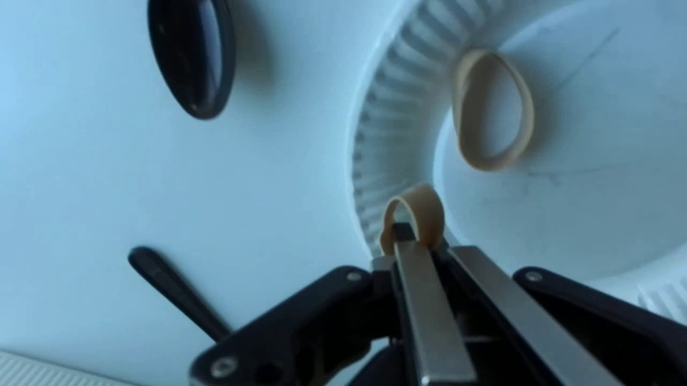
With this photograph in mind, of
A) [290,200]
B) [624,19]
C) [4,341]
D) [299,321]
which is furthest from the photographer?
[4,341]

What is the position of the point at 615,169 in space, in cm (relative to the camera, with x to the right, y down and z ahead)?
(12.4, -1.2, 18.1)

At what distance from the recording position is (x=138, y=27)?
0.168 m

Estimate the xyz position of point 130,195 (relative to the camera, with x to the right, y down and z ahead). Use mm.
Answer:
(-119, 0, 219)

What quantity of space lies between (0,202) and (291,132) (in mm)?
186

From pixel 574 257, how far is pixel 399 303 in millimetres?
151

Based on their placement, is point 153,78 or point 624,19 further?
point 153,78

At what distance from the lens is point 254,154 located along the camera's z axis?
196 millimetres

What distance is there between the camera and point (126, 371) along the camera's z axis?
0.320 m

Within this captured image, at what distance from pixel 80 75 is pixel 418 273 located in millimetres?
177

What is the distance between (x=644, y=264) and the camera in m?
0.206

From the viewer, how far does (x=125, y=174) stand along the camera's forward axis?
0.211m

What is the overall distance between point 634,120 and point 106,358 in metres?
0.381

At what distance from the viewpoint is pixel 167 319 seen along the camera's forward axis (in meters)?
0.278

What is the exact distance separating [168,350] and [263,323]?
25.0cm

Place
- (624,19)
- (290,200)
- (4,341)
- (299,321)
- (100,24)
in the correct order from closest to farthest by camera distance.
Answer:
1. (299,321)
2. (624,19)
3. (100,24)
4. (290,200)
5. (4,341)

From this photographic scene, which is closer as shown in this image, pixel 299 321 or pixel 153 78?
pixel 299 321

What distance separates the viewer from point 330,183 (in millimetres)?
201

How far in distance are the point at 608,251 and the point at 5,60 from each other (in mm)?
308

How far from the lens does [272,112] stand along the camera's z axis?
0.600 ft

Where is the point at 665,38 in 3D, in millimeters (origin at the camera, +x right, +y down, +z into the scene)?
(121, -60, 150)

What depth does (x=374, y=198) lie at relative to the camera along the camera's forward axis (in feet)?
0.637

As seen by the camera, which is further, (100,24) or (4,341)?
(4,341)
